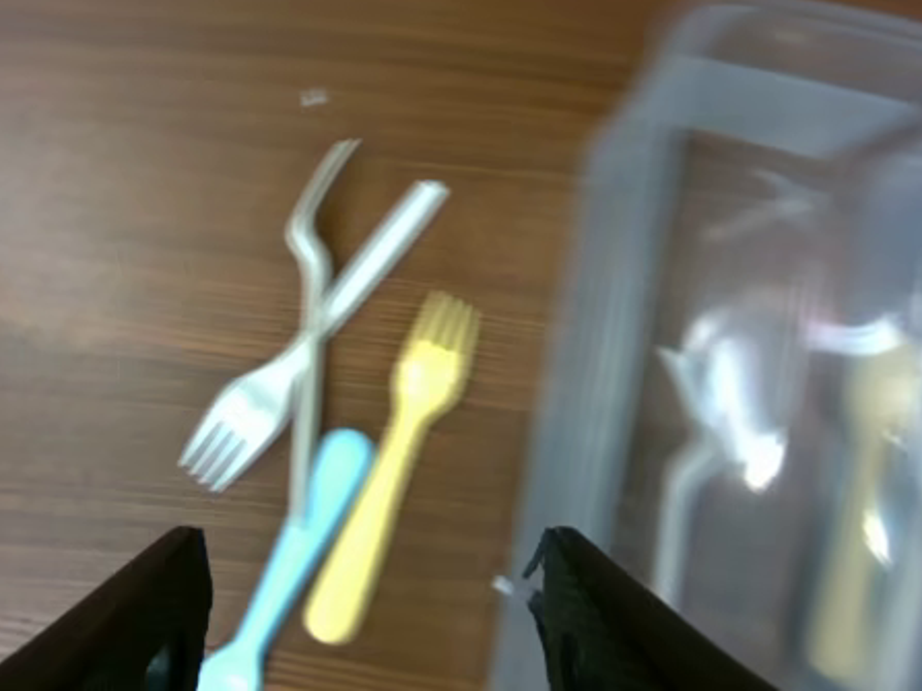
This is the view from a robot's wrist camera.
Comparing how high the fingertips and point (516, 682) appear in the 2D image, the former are higher.
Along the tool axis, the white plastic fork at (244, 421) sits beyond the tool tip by 6.4 inches.
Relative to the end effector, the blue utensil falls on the left.
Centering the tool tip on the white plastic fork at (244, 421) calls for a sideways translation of 2.2 inches to the left.
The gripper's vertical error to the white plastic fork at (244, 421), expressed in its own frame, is 3.5 inches down.
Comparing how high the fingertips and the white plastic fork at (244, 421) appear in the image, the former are lower.
